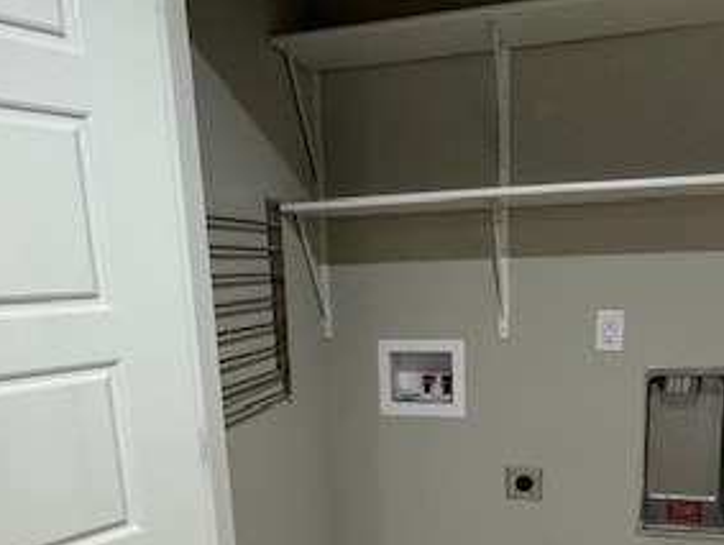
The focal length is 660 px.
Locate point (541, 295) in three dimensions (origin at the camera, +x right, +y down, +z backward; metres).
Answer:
(0.57, 0.09, -2.05)

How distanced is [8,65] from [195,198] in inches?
14.1

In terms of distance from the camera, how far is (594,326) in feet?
6.53

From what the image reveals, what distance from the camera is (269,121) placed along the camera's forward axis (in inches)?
79.6

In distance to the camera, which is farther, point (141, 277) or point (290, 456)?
point (290, 456)

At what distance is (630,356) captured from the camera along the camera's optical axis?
196 centimetres

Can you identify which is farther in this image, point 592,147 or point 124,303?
point 592,147

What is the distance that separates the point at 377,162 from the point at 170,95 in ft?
3.53

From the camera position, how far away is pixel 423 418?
7.17ft

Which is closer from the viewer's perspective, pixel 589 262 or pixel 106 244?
pixel 106 244

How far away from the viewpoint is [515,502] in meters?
2.08

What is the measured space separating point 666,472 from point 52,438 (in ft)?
5.85

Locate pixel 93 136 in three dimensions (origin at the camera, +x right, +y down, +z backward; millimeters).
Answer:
(-405, -189, -1094)

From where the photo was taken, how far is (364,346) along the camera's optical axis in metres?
2.24

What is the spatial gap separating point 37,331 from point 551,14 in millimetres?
1476

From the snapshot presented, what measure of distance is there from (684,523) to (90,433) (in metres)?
1.78

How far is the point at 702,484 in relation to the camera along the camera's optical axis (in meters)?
1.92

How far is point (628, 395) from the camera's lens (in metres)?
1.96

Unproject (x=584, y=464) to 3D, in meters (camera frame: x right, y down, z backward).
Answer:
(0.72, 0.63, -2.00)

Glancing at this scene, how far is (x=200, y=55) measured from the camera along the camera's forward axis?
1713mm

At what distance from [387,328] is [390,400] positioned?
0.25 m
